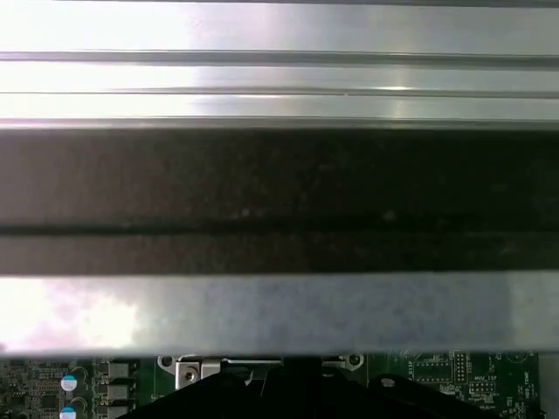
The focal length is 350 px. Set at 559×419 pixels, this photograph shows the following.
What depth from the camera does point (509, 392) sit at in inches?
6.91

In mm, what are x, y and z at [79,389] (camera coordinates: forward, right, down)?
(170, -99, 88)

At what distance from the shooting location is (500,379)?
0.577 ft

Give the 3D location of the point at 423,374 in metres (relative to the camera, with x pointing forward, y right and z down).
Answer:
(0.175, 0.074, 0.083)

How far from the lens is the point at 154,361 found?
172mm

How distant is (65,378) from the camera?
162 mm

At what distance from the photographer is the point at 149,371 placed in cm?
17.2

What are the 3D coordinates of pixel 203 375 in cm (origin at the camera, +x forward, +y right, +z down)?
(16.7, -3.6, 7.9)

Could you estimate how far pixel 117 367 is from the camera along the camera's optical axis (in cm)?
16.5

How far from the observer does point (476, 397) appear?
0.175 metres

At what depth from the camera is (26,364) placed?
0.559 feet

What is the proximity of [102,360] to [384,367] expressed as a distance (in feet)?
0.463

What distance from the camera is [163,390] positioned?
0.562 ft
